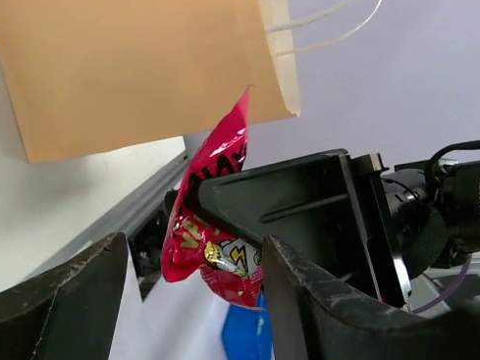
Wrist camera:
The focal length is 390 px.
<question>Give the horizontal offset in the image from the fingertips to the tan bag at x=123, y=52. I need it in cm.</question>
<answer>left 6.5 cm</answer>
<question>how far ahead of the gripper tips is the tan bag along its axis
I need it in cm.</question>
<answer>approx. 21.3 cm</answer>
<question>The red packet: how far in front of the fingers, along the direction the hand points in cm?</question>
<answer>approx. 1.4 cm</answer>
